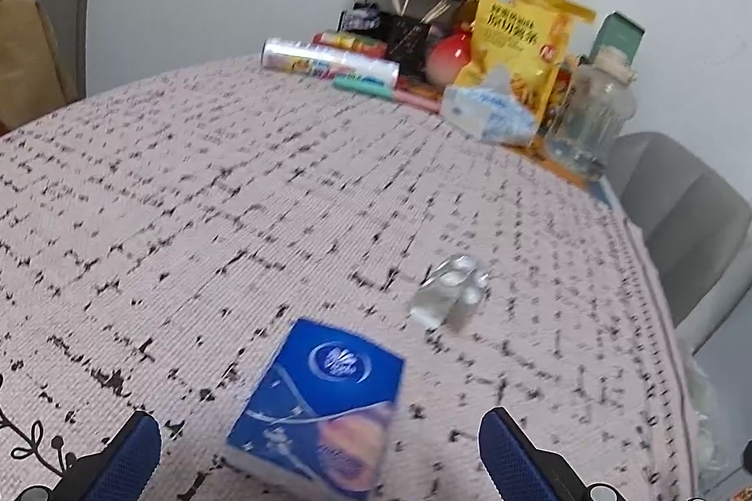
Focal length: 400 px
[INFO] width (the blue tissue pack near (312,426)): 2.1 inches
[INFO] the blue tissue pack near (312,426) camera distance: 5.5 inches
